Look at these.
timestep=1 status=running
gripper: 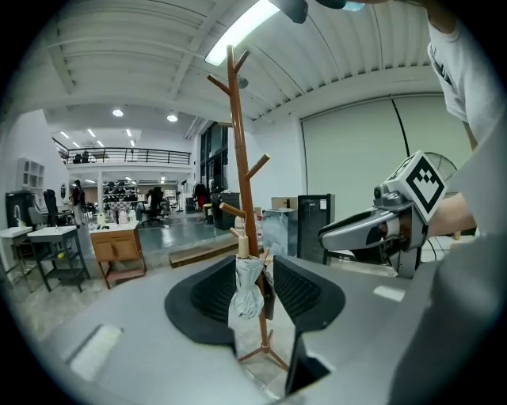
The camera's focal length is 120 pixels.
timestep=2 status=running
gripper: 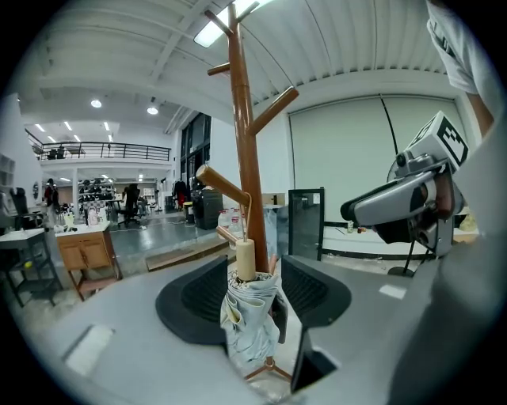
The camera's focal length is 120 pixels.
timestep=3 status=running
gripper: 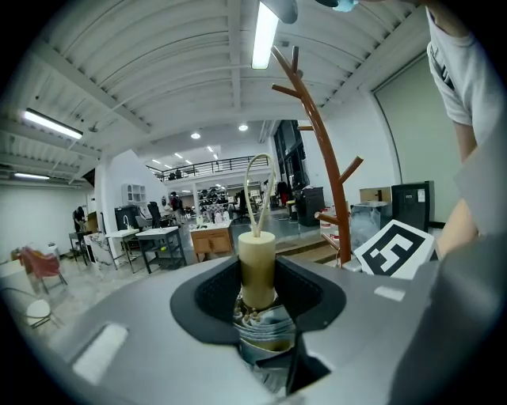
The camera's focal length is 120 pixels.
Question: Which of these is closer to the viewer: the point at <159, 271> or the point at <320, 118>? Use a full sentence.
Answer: Between the point at <159, 271> and the point at <320, 118>, the one that comes first in depth is the point at <320, 118>.

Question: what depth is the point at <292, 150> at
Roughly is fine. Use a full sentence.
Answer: Looking through the camera, the point at <292, 150> is about 4.5 meters away.

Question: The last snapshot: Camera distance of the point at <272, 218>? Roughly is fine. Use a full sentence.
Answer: The camera sees the point at <272, 218> at a depth of 4.0 meters.

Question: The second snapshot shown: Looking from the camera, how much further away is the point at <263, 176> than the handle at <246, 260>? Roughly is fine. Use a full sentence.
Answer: Subtracting the depth of the handle at <246, 260> from that of the point at <263, 176> gives 2.1 meters.

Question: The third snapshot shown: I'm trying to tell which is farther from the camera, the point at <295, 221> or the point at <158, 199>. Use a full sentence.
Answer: Seen from the camera, of the point at <295, 221> and the point at <158, 199> the further one is the point at <158, 199>.

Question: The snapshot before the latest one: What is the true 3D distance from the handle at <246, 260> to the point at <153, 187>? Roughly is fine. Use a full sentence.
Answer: A straight line from the handle at <246, 260> to the point at <153, 187> would be 7.6 meters long.

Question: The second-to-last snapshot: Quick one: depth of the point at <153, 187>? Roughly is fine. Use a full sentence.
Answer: The point at <153, 187> appears at a camera distance of 5.4 meters.

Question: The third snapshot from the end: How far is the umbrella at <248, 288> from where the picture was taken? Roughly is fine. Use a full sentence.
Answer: From the lens, the umbrella at <248, 288> is about 0.3 meters away.

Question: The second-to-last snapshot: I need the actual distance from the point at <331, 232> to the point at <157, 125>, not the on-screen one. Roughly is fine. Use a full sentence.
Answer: A straight line from the point at <331, 232> to the point at <157, 125> would be 8.2 meters long.

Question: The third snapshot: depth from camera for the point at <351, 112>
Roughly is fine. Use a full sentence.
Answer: The point at <351, 112> lies at roughly 1.5 meters from the camera.

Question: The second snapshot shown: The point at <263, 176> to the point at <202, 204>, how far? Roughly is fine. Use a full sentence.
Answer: A straight line from the point at <263, 176> to the point at <202, 204> would be 1.3 meters long.

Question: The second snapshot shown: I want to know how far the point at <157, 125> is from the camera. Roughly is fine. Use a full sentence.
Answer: The point at <157, 125> lies at roughly 4.6 meters from the camera.

